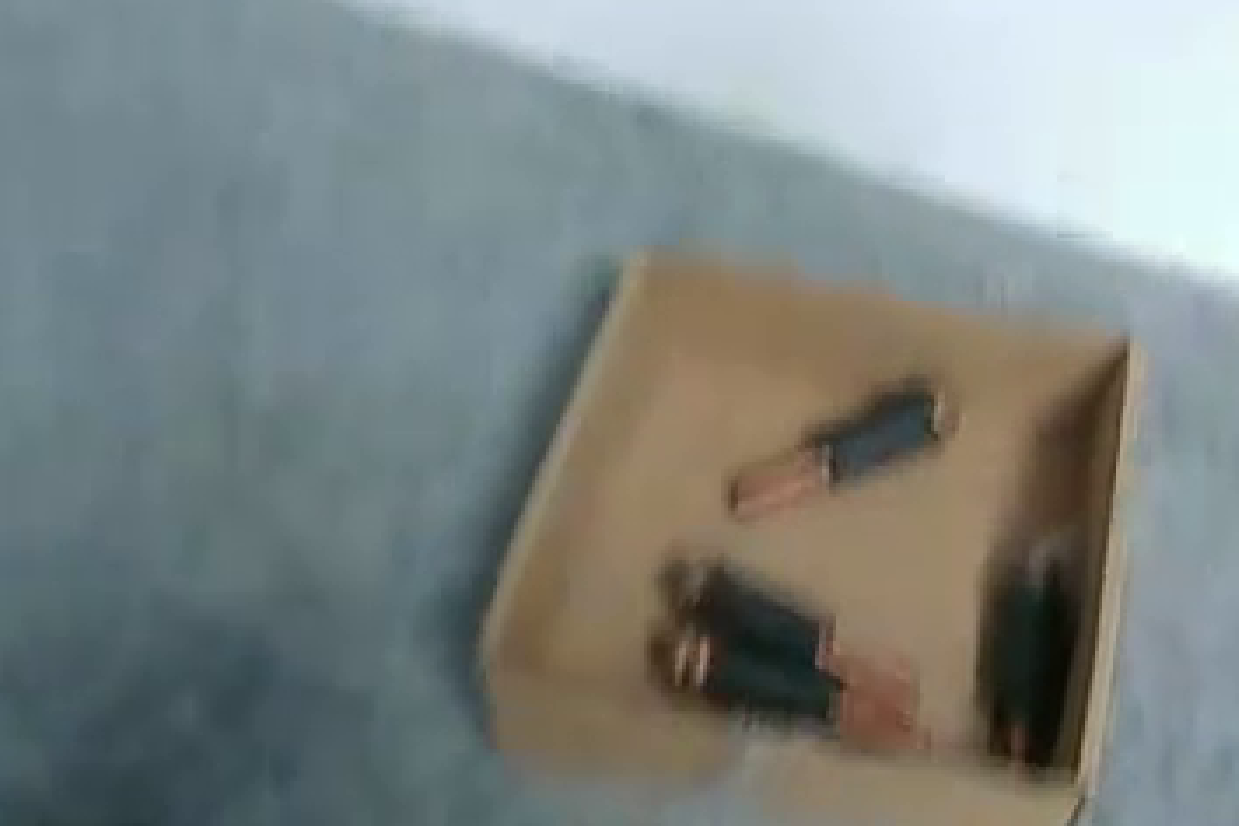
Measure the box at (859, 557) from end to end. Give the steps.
Actual size ≈ 15.7 cm
Edge pixels: (529, 488), (1122, 613)
Apparent size = √((1122 - 529)² + (613 - 488)²) = 606 px
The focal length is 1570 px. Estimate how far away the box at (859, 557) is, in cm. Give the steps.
Depth = focal length · actual size / apparent size = 1570 · 15.7 / 606 = 40.7 cm
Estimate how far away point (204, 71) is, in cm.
55.2
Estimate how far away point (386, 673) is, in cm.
42.5
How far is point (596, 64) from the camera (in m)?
0.562
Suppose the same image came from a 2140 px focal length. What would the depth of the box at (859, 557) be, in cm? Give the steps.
Depth = focal length · actual size / apparent size = 2140 · 15.7 / 606 = 55.4 cm
